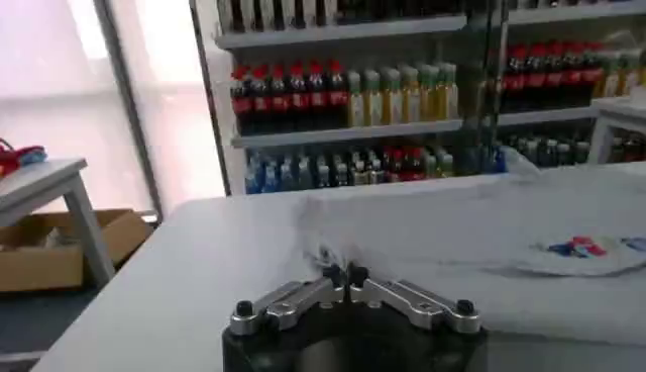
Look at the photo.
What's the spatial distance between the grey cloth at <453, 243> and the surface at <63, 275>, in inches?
74.3 inches.
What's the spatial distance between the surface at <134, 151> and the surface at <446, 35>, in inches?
68.7 inches.
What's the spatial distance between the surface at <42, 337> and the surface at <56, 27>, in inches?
57.7 inches.
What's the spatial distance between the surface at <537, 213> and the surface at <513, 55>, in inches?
42.3 inches.
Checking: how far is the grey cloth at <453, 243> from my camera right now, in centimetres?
39.0 centimetres.
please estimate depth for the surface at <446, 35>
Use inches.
57.9 inches.
